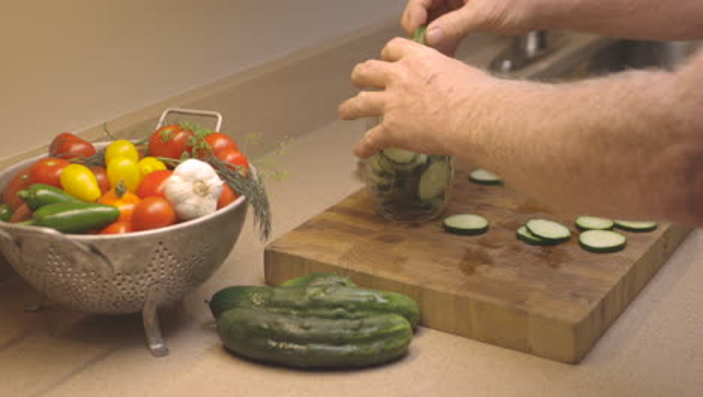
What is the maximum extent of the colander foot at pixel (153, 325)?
Probably 0.06 meters.
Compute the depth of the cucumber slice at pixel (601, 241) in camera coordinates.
The depth is 1.52 meters.
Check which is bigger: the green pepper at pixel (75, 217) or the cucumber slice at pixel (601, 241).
The green pepper is bigger.
